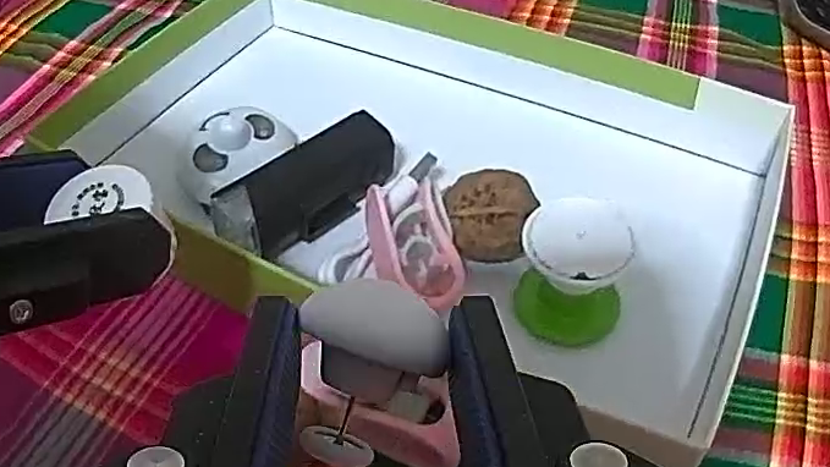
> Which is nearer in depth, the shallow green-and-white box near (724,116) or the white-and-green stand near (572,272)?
white-and-green stand
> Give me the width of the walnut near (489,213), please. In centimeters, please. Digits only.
2.8
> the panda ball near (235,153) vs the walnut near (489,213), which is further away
panda ball
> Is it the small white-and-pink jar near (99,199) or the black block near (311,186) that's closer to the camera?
small white-and-pink jar
